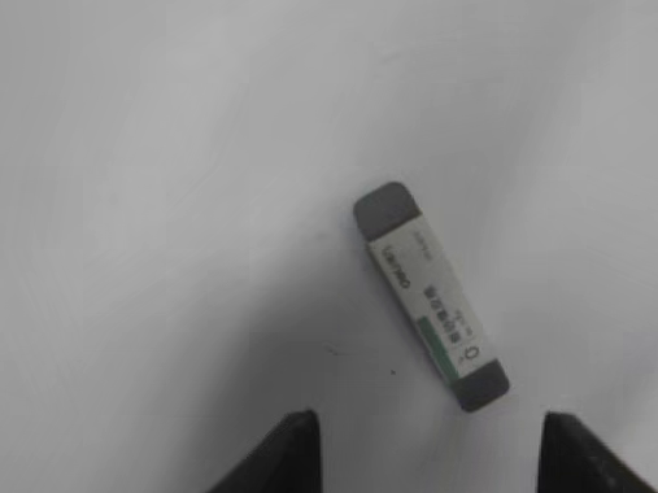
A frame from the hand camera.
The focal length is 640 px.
Operator: Let's figure out how wide the eraser at [405, 249] is. In centimetres, please. Return JSON.
Robot: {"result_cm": 1.6}
Operator: how long is the eraser at [405, 249]
In centimetres, please. Return JSON.
Robot: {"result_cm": 6.5}
